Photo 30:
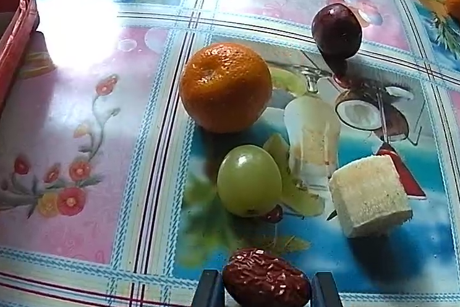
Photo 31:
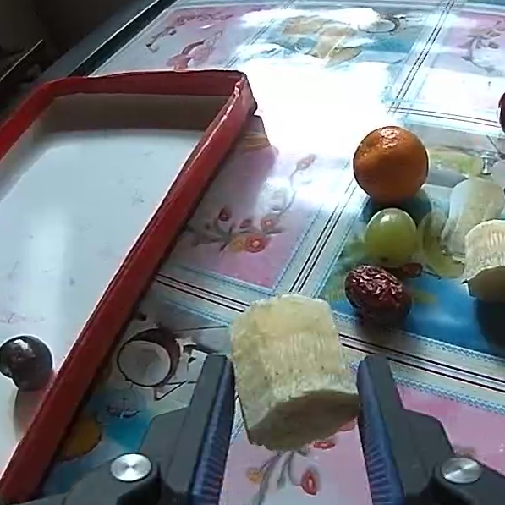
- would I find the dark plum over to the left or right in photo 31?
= left
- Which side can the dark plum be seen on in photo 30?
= right
